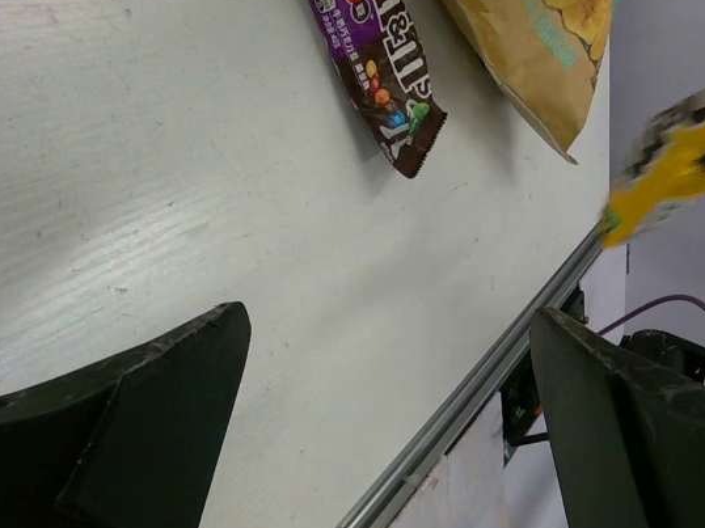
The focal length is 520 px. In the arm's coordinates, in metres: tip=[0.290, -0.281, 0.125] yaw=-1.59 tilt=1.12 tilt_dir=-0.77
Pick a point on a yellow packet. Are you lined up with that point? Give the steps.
Yellow packet: pixel (704, 135)
Spot straight below the gripper: (187, 275)
Error right in the picture ≈ 0.127 m
Error up in the picture ≈ 0.056 m
Picture right, in the arm's axes = (cos(yaw), sin(yaw)) = (cos(-1.59), sin(-1.59)) = (-0.019, -1.000)
Picture up, in the arm's axes = (-sin(yaw), cos(yaw)) = (1.000, -0.019)
Move = error right × picture right + error up × picture up = 0.127 × (-0.019, -1.000) + 0.056 × (1.000, -0.019) = (0.054, -0.128) m
New position = tip + move = (0.290, -0.281) + (0.054, -0.128) = (0.344, -0.409) m
Distance to move = √(0.054² + (-0.128)²) = 0.139 m
Lined up (within 0.02 m)? 0.139 ≥ 0.02, so no
